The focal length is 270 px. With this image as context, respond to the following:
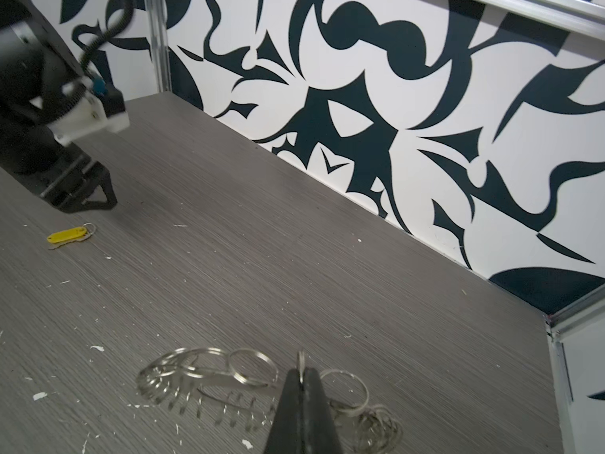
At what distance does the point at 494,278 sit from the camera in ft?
1.991

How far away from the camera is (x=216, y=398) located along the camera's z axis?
32.0 centimetres

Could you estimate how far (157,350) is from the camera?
0.341m

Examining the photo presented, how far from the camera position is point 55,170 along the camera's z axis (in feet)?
0.983

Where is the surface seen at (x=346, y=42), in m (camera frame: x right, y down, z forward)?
(0.090, -0.352, 0.546)

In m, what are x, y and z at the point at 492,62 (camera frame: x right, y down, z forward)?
(0.316, -0.257, 0.446)

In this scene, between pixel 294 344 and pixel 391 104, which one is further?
pixel 391 104

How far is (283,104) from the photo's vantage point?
0.683 metres

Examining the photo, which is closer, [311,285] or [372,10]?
[311,285]

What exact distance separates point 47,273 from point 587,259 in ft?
2.982

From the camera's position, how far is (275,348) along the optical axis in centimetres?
37.6

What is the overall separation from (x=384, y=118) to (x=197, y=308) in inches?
19.83

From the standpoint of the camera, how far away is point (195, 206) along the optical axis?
1.731ft

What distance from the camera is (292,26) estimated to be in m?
0.587

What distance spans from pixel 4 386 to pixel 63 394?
0.060m

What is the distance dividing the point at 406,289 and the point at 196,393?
1.273ft

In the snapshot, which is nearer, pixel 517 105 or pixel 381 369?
pixel 381 369
